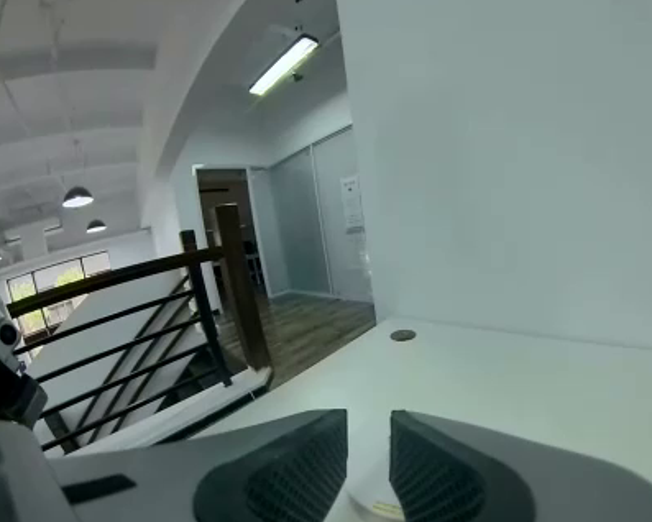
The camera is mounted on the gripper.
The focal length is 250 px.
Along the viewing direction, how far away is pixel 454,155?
49.6 centimetres
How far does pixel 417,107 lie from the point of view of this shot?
53.7 centimetres
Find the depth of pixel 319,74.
356.9 centimetres
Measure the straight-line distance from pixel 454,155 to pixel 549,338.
45.6 centimetres
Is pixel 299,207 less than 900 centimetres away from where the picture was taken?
Yes
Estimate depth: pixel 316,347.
294.3 centimetres
